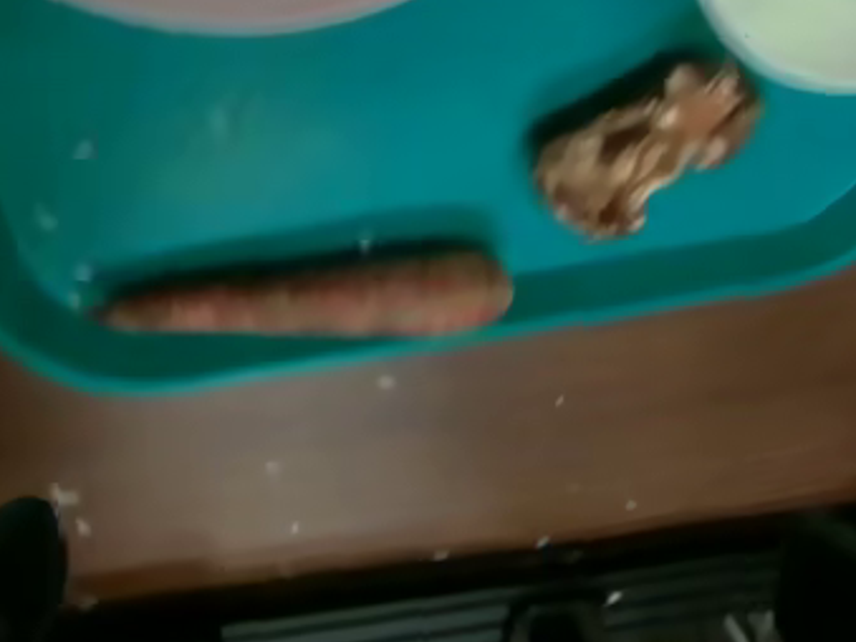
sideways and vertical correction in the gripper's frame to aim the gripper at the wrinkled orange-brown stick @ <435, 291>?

0.004 m to the right, 0.043 m down

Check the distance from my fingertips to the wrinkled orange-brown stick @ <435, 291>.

approximately 0.145 m

